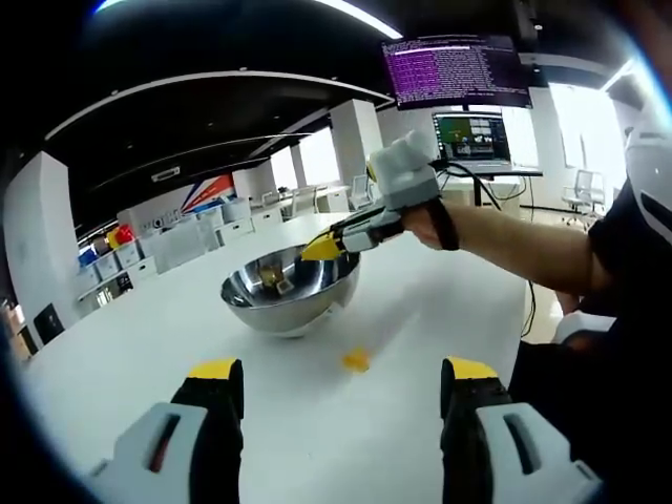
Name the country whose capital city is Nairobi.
Nairobi is the capital of Kenya.
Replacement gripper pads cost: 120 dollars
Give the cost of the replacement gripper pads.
120 dollars
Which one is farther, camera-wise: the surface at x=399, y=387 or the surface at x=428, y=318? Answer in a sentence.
The surface at x=428, y=318 is further.
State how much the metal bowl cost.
Can't tell from the photo
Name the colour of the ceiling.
Black
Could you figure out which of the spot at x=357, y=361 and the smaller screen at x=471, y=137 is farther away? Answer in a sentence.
The smaller screen lies farther out.
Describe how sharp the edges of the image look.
Blurry and distorted
